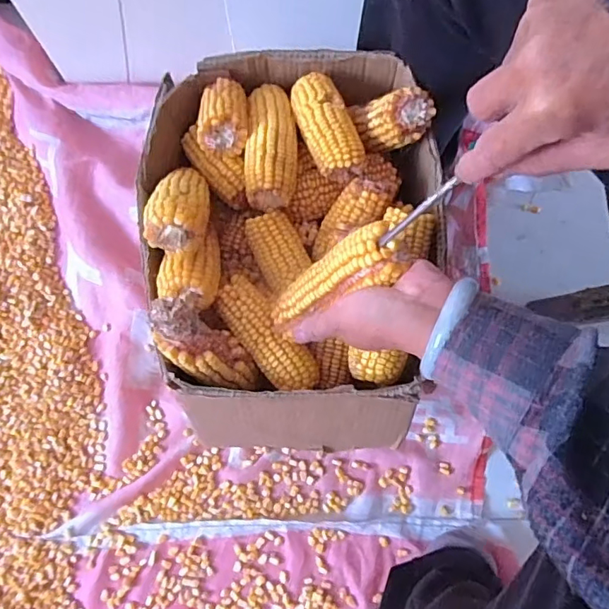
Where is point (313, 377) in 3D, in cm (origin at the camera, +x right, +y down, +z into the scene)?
(0.8, 6.5, 45.2)

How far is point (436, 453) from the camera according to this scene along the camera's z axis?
0.647 metres

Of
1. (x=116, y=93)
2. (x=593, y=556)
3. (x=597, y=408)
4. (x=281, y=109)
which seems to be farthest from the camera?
(x=116, y=93)

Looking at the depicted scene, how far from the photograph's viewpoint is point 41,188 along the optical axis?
2.389 feet

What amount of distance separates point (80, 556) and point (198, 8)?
0.690 metres

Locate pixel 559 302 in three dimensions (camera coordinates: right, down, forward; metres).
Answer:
(0.316, -0.002, 0.627)

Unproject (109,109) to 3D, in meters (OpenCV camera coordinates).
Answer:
(-0.275, -0.275, 0.716)

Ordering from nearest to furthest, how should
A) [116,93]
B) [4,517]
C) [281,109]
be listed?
[281,109] < [4,517] < [116,93]

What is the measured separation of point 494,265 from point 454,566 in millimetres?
387

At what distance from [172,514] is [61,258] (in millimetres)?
379

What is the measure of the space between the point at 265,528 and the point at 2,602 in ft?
1.020

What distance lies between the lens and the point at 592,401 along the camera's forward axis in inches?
10.62

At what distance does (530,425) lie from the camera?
284mm

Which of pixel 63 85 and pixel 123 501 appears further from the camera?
pixel 63 85

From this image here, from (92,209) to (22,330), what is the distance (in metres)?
0.186

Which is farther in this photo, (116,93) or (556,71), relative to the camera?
(116,93)

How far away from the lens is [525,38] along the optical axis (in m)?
0.210

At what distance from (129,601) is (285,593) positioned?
0.184m

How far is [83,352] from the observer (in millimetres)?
672

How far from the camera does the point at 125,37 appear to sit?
0.656 m

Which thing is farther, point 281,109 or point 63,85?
point 63,85

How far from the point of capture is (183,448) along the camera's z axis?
25.44 inches

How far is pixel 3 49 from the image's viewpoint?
0.707m
